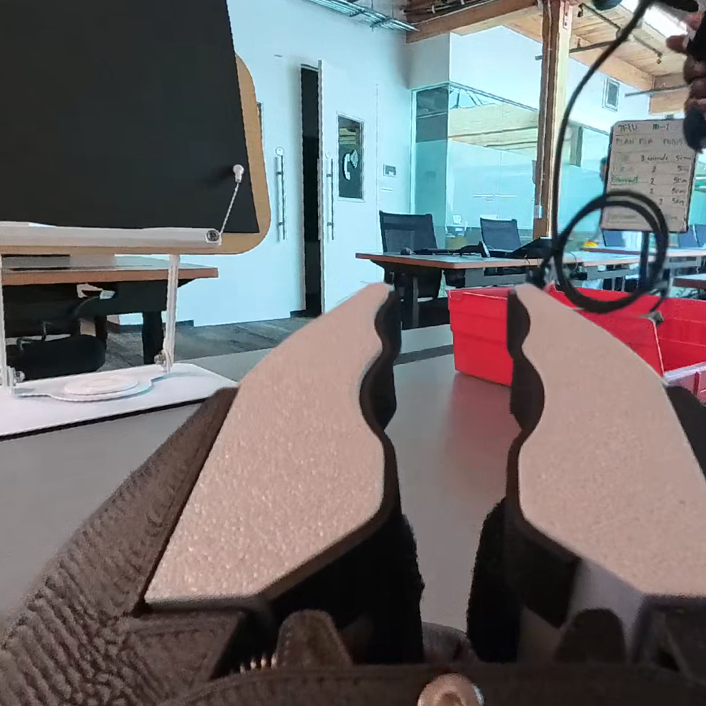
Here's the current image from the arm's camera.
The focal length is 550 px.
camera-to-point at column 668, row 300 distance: 606 mm.
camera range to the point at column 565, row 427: 81 mm.
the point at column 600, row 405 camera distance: 83 mm.
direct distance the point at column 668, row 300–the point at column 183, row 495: 670 mm.
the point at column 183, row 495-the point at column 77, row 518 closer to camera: The point at column 183, row 495.
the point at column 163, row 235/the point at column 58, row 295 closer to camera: The point at column 163, row 235.
